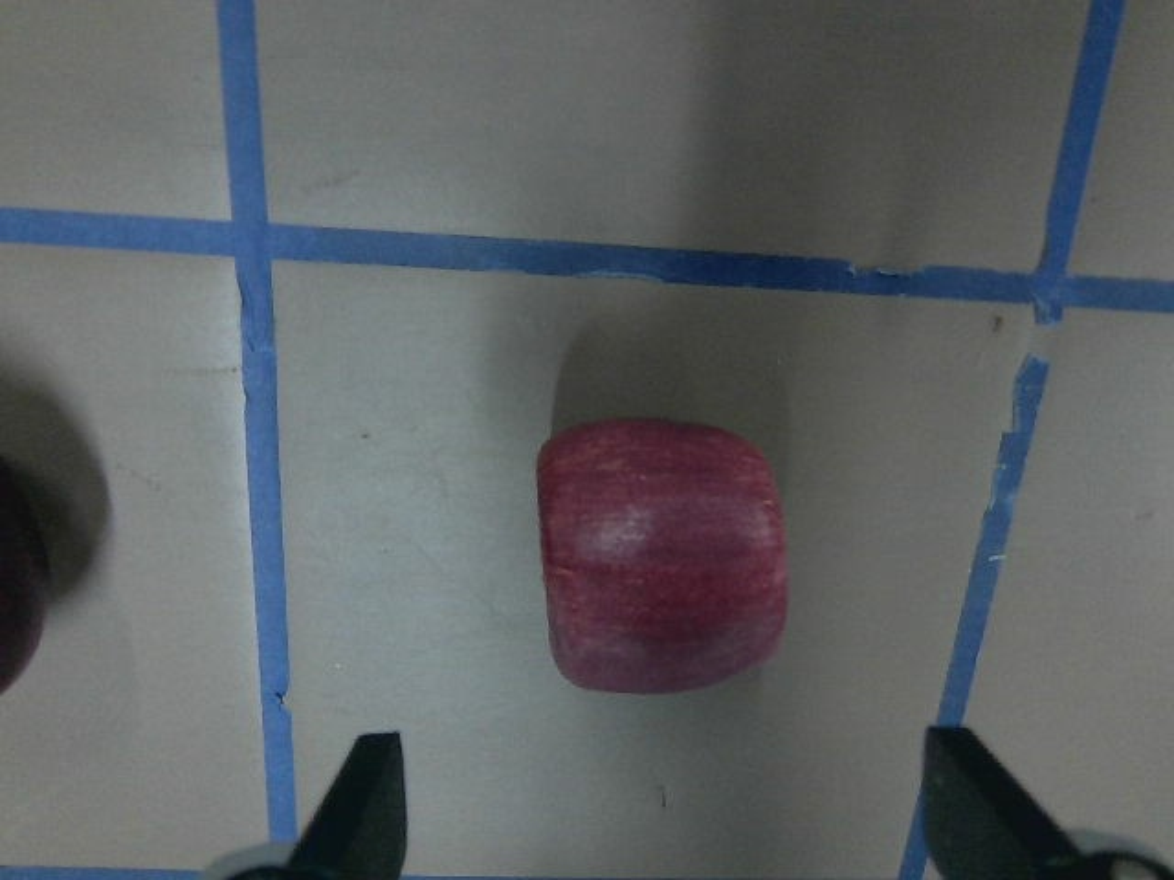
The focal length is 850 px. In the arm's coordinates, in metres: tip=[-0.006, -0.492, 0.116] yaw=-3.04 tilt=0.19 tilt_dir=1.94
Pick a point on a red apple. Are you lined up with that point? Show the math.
Red apple: at (657, 512)
Spot straight below the gripper: (632, 615)
Offset right in the image ≈ 0.007 m
Offset up in the image ≈ 0.023 m
Image right, in the arm's axes = (cos(yaw), sin(yaw)) = (cos(-3.04), sin(-3.04)) = (-0.995, -0.101)
Image up, in the arm's axes = (-sin(yaw), cos(yaw)) = (0.101, -0.995)
Move = offset right * image right + offset up * image up = 0.007 * (-0.995, -0.101) + 0.023 * (0.101, -0.995) = (-0.005, -0.024) m
New position = tip + move = (-0.006, -0.492) + (-0.005, -0.024) = (-0.011, -0.516) m
Distance to move = sqrt((-0.005)^2 + (-0.024)^2) = 0.025 m
Lined up (within 0.02 m)? 0.025 >= 0.02, so no
